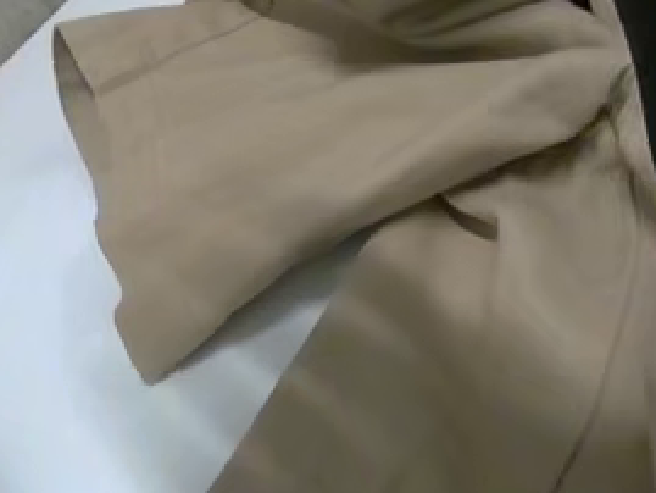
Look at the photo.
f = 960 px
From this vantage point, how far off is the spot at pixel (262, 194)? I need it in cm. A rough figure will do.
32
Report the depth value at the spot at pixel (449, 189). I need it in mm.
293
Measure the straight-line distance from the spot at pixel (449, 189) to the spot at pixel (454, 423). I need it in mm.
79
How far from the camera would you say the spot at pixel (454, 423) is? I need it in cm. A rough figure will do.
24
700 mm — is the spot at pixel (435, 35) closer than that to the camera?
Yes.
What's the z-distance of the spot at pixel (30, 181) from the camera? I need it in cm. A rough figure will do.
50
